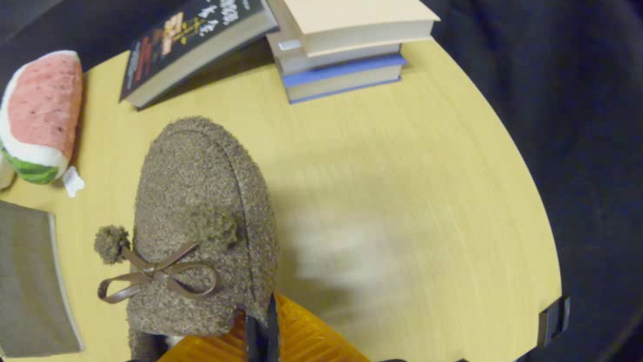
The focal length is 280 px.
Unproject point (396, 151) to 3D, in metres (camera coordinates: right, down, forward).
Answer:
(0.091, -0.040, 0.327)

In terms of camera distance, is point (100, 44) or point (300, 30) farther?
point (100, 44)

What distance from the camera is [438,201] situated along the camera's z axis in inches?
11.81

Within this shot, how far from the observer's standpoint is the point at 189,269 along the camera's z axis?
10.1 centimetres

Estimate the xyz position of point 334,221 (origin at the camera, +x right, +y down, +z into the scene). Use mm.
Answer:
(15, 49, 294)

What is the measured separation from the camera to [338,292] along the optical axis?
0.263 meters

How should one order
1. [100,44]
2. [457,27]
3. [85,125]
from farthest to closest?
[457,27]
[100,44]
[85,125]

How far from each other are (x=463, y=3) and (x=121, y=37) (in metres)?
0.886

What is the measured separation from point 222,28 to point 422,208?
33.3 centimetres

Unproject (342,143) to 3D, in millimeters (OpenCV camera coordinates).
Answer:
(26, -51, 334)

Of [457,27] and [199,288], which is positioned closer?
[199,288]

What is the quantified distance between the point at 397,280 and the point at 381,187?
11.6cm

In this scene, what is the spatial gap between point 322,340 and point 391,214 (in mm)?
219

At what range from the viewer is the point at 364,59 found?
12.71 inches

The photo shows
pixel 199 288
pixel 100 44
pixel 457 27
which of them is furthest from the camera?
pixel 457 27

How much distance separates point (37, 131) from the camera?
239 millimetres

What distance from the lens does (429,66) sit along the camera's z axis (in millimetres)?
384

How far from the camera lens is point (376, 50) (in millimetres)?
304

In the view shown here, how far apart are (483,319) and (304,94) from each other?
387 mm

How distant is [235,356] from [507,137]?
1.370 feet

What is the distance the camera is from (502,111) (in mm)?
628

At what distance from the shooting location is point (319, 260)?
10.93 inches

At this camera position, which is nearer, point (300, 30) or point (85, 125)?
point (300, 30)
